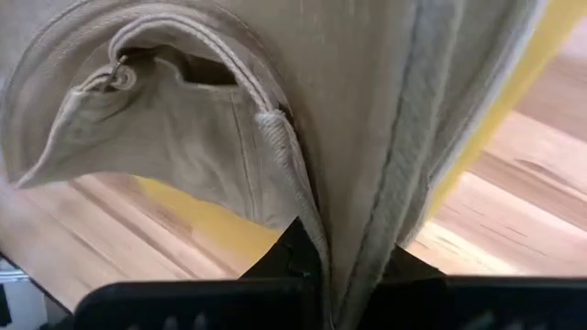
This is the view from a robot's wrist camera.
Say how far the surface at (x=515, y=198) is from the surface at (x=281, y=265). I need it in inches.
around 7.3 in
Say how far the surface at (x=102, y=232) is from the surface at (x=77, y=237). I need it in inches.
around 2.8 in
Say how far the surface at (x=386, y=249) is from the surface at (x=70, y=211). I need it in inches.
around 19.9 in
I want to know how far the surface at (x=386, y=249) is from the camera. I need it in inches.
around 2.6 in
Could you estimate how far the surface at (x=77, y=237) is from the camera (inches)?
around 17.5 in
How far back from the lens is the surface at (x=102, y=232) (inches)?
around 16.2 in
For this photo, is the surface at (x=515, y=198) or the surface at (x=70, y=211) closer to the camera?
the surface at (x=515, y=198)
